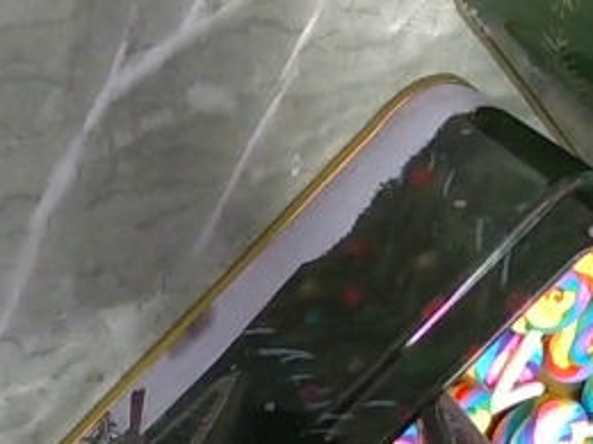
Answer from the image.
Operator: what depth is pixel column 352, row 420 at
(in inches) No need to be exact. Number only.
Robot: 5
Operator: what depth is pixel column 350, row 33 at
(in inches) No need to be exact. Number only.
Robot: 6
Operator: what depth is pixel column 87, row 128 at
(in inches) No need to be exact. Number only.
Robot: 6
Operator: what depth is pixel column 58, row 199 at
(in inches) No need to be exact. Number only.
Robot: 6
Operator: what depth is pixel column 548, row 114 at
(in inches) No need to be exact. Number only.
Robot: 7
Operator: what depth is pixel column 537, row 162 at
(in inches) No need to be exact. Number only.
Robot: 5
